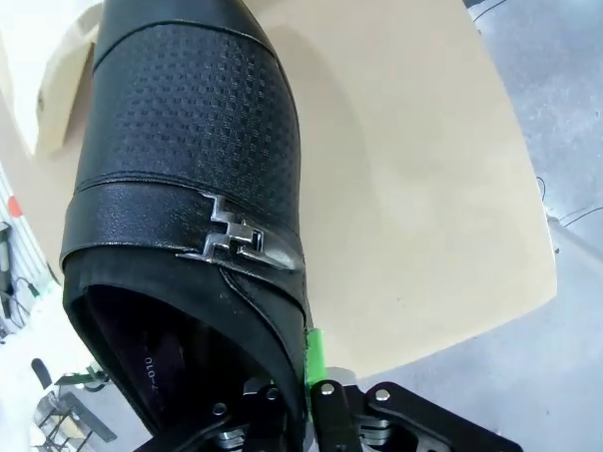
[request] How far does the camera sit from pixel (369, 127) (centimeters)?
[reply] Somewhere near 31.2 centimeters.
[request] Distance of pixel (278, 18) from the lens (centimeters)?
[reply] About 30.0 centimeters.
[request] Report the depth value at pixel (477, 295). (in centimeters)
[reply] 33.3 centimeters, roughly.
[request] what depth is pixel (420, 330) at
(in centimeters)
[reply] Maybe 36.4 centimeters.
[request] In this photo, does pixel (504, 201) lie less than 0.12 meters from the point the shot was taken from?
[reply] No
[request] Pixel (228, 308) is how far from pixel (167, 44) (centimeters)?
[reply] Roughly 8.3 centimeters.
